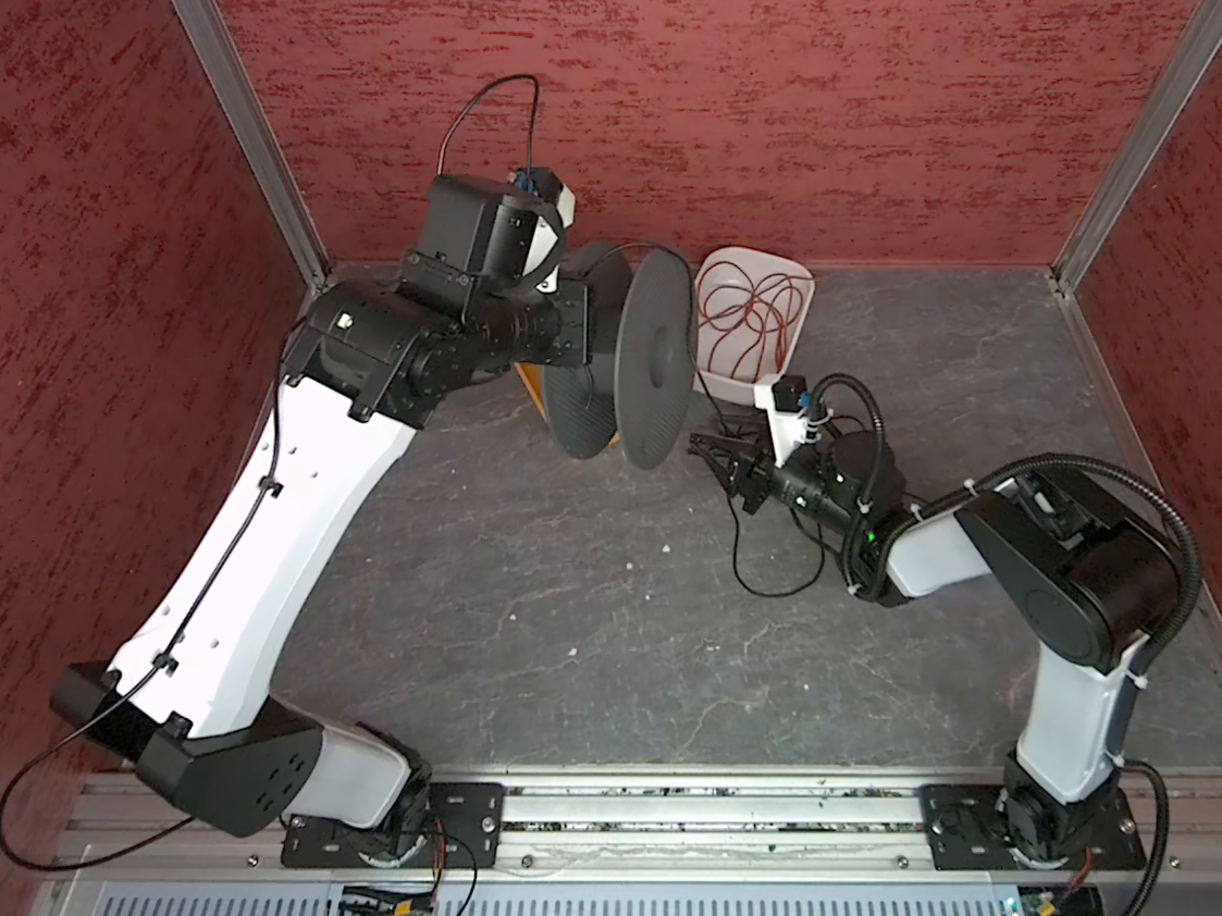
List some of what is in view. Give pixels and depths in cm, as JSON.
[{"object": "red thin cable", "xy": [765, 302], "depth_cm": 117.8}]
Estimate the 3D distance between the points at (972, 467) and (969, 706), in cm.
29.8
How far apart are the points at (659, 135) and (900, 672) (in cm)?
73.0
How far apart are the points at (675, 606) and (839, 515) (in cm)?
23.8
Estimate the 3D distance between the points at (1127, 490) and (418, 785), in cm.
89.3
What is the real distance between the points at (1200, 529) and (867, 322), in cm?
48.8
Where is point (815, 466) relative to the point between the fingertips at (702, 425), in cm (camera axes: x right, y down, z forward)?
11.4, 3.5, -6.9
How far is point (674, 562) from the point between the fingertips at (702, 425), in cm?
17.7
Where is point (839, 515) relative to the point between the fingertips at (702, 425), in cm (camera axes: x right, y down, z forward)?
13.2, 7.9, -9.9
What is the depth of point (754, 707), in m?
0.834
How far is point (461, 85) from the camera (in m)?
1.025
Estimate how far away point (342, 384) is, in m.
0.424
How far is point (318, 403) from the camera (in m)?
0.425
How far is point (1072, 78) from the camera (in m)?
1.010
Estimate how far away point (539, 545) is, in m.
0.948
